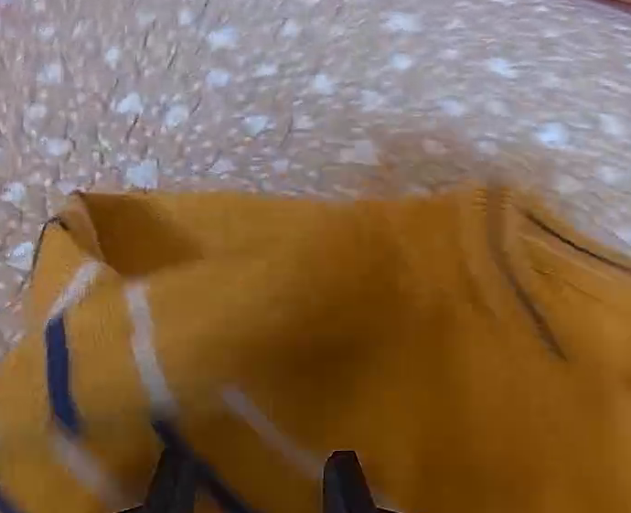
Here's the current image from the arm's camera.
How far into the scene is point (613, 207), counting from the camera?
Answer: 22.3 centimetres
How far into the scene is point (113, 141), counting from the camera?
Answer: 24.4 centimetres
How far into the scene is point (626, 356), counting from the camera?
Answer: 16.8 centimetres
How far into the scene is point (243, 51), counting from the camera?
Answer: 27.8 centimetres
